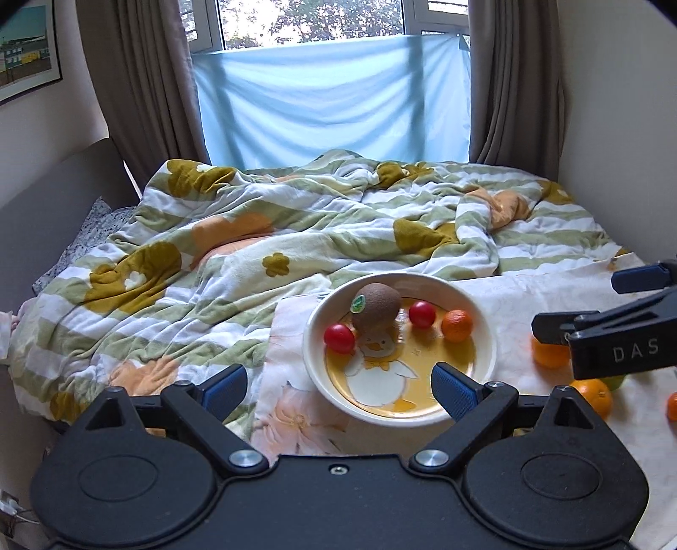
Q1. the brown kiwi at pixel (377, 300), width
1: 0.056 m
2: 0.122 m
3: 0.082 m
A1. 1: 0.056 m

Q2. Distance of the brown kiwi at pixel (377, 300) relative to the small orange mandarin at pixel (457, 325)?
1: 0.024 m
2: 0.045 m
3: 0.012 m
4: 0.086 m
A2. 4: 0.086 m

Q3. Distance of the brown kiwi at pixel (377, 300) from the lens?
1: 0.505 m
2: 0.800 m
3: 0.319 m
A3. 3: 0.319 m

